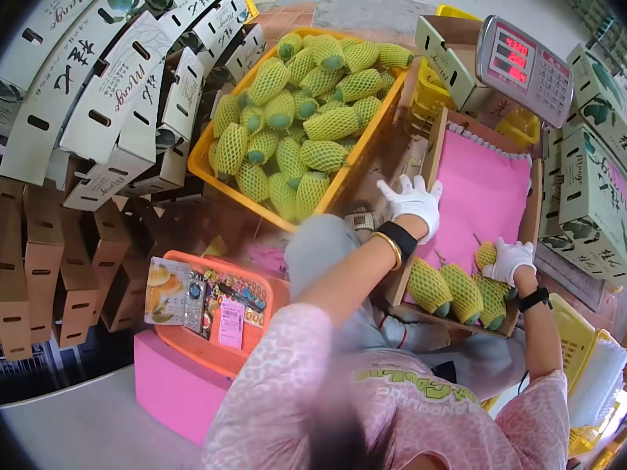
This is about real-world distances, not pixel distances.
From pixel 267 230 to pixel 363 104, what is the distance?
52.1cm

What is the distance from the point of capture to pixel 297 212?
576 millimetres

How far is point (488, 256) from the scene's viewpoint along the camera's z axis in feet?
1.311

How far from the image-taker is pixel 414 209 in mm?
332

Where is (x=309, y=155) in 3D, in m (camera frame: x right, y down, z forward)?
(-0.010, -0.178, 0.521)

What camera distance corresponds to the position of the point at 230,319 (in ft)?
2.033

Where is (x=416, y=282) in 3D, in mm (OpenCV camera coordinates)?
(188, 86, 405)

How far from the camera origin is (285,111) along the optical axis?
49.7 centimetres

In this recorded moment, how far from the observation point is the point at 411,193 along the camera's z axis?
0.370 meters

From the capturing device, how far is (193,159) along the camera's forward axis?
1.862 ft

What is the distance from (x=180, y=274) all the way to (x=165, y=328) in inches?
7.46

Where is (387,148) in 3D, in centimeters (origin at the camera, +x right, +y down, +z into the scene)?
(28.0, -33.1, 84.1)

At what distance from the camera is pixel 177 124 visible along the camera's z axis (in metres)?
0.473

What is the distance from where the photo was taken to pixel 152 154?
0.406 m

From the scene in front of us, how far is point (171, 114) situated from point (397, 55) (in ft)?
1.923

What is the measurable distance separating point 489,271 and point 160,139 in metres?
0.807
